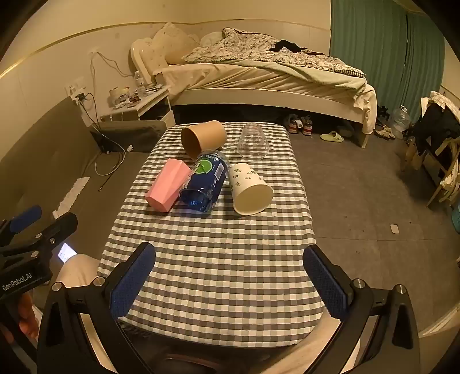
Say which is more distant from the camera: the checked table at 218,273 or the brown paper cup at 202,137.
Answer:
The brown paper cup.
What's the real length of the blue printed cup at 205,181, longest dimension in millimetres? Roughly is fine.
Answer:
Roughly 125 mm.
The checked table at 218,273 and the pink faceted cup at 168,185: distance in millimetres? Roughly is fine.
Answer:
Roughly 178 mm.
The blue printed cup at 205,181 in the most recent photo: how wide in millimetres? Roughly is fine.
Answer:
Roughly 59 mm.
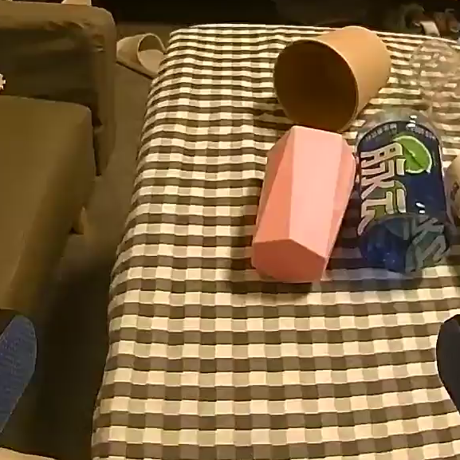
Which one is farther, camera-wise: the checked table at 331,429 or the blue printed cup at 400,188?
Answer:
The blue printed cup.
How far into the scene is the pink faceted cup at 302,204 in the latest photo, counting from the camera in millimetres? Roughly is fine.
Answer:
Roughly 307 mm.
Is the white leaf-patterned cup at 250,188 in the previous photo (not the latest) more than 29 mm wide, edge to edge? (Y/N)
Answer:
Y.
